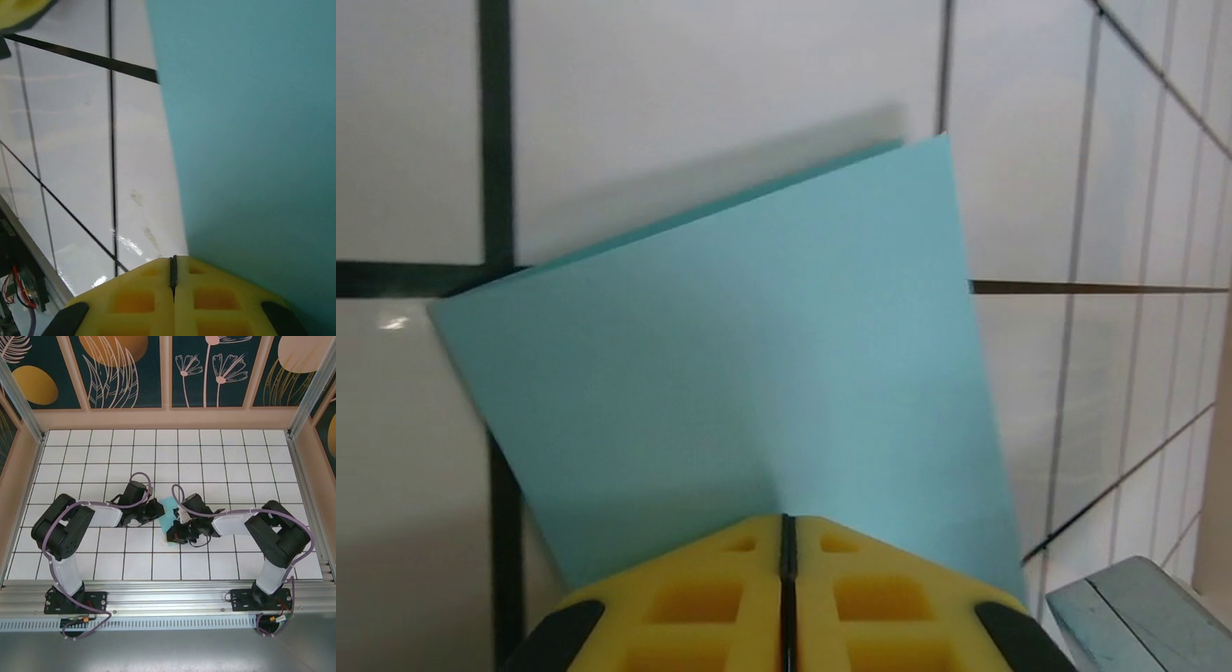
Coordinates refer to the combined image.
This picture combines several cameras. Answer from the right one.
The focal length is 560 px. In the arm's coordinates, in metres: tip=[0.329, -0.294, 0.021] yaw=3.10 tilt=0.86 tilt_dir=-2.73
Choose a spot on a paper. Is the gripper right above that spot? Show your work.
Paper: pixel (757, 352)
Spot straight below the gripper: (744, 519)
Offset right in the image ≈ -0.001 m
Offset up in the image ≈ 0.032 m
Image right, in the arm's axes = (cos(yaw), sin(yaw)) = (cos(3.10), sin(3.10)) = (-0.999, 0.042)
Image up, in the arm's axes = (-sin(yaw), cos(yaw)) = (-0.042, -0.999)
Move = offset right * image right + offset up * image up = -0.001 * (-0.999, 0.042) + 0.032 * (-0.042, -0.999) = (0.000, -0.032) m
New position = tip + move = (0.329, -0.294) + (0.000, -0.032) = (0.329, -0.326) m
Length of the move = sqrt(0.000^2 + (-0.032)^2) = 0.032 m
Lined up (within 0.02 m)? 0.032 >= 0.02, so no
